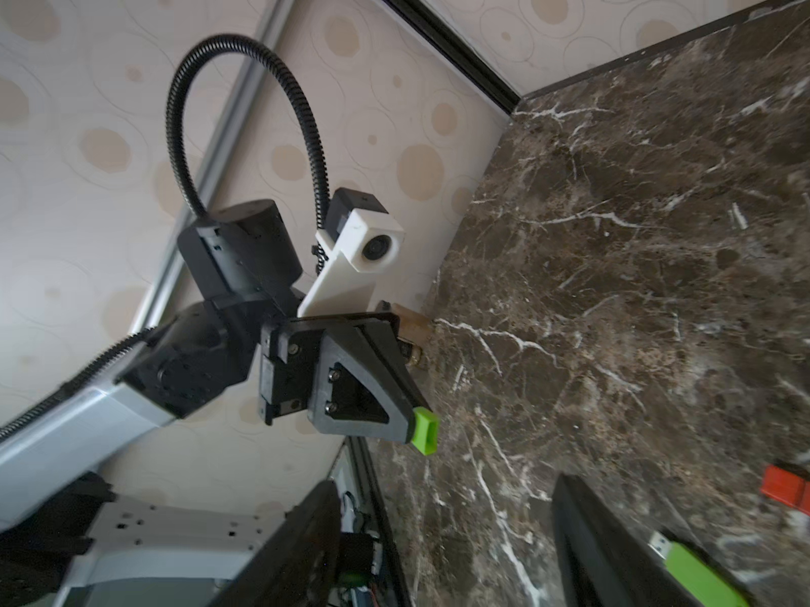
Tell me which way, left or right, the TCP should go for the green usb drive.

right

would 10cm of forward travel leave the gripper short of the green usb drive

No

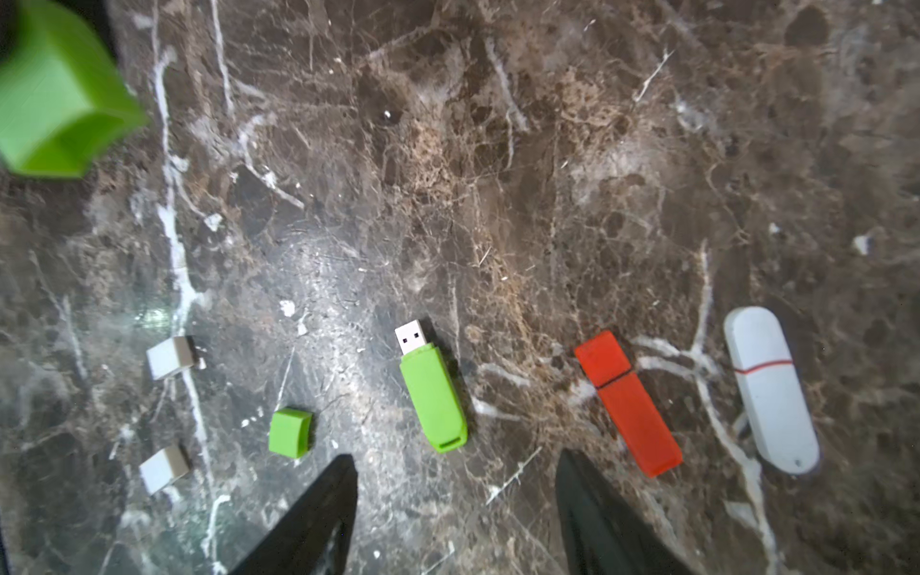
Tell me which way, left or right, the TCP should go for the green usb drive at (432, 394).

left

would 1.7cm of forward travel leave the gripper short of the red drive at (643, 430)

Yes

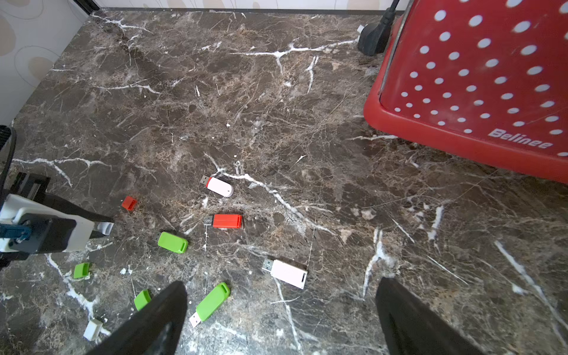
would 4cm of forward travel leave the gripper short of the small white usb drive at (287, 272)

Yes

